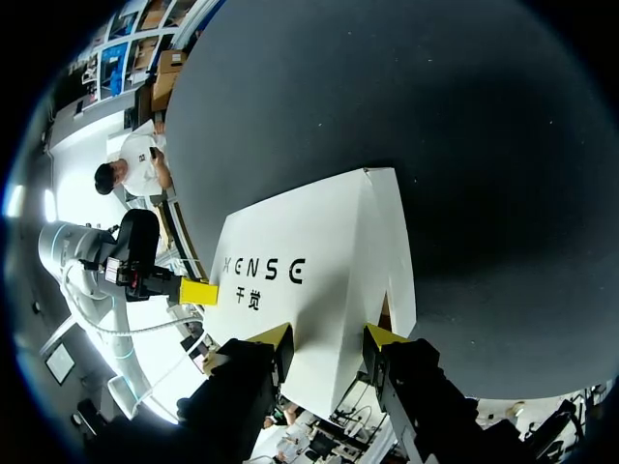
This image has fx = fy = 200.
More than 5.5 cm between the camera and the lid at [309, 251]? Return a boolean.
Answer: True
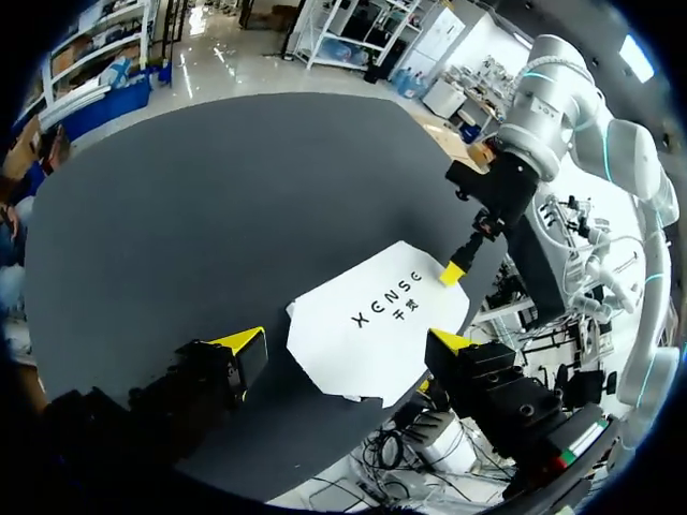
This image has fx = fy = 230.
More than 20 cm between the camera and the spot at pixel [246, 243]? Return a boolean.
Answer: True
